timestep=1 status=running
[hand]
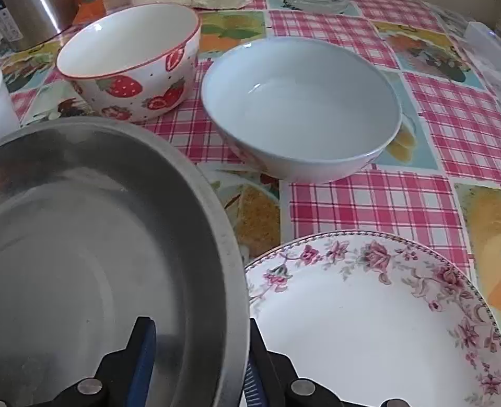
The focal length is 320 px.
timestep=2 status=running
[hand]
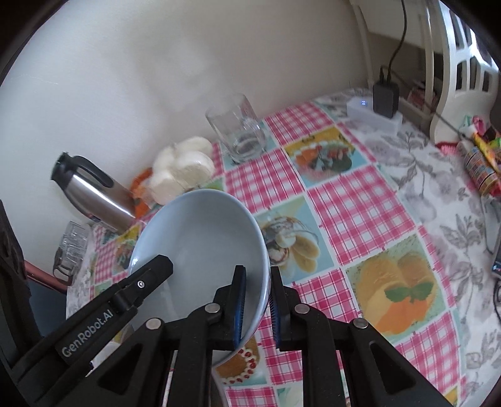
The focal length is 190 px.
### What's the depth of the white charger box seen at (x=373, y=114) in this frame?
273 mm

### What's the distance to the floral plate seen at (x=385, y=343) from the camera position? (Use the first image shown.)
148 mm

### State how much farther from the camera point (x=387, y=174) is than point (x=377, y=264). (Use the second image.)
43 mm

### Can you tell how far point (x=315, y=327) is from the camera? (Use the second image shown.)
64 mm

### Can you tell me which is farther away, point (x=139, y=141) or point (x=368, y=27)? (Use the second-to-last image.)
Point (x=368, y=27)

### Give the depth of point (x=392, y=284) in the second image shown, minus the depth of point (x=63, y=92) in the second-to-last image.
-91 mm

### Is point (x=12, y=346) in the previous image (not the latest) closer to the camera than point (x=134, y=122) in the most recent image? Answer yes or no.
Yes

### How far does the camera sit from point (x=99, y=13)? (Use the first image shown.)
336 mm

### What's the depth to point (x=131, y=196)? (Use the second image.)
451 mm

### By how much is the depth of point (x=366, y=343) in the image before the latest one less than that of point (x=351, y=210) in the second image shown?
94 mm

